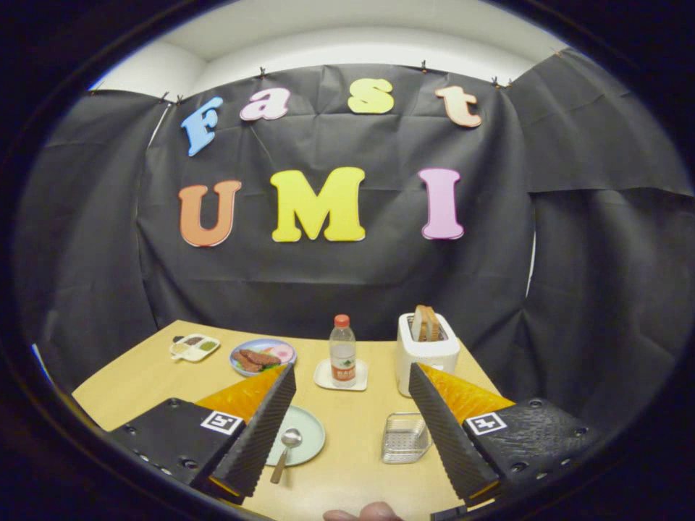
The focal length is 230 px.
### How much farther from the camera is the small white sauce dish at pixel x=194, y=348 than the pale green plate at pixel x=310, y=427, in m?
0.244 m

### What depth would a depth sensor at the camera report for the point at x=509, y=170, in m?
0.736 m

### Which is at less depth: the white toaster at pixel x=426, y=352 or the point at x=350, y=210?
The white toaster at pixel x=426, y=352

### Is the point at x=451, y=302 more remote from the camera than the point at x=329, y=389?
Yes

